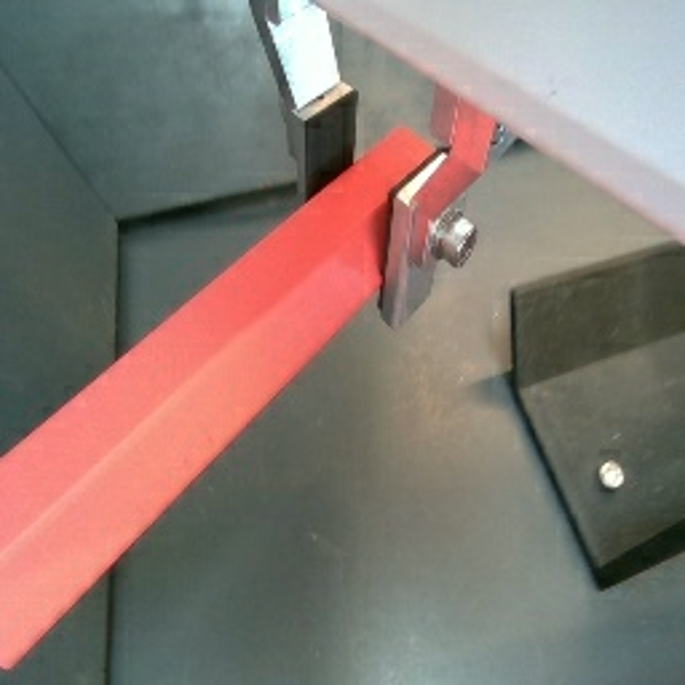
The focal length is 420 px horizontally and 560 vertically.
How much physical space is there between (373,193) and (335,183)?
1.3 cm

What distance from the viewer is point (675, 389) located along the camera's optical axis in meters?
0.222

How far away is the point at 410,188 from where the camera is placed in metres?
0.117

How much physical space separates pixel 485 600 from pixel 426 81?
25.0cm

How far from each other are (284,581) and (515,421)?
0.131m

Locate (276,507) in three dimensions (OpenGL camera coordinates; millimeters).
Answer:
(-27, -57, -197)

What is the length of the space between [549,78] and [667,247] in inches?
8.78

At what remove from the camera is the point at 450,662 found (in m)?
0.171

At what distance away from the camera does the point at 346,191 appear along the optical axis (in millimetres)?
135

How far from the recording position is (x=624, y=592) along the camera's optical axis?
0.604ft

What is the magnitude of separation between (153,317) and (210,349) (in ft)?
0.506

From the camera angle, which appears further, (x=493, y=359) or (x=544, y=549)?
(x=493, y=359)

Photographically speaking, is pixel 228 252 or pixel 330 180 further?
pixel 228 252

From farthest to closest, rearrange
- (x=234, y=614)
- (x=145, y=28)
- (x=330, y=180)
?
(x=145, y=28), (x=234, y=614), (x=330, y=180)

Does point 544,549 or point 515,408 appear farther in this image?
point 515,408

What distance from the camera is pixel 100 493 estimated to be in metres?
0.096

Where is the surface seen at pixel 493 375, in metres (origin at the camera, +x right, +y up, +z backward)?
(0.088, -0.013, -0.231)

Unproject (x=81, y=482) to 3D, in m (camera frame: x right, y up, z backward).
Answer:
(-0.056, -0.023, -0.093)

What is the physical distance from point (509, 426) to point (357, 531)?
0.091 metres

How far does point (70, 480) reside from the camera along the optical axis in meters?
0.093

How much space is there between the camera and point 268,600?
0.179m

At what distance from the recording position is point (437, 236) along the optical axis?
4.66 inches

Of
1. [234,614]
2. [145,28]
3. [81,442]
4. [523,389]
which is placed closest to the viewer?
[81,442]
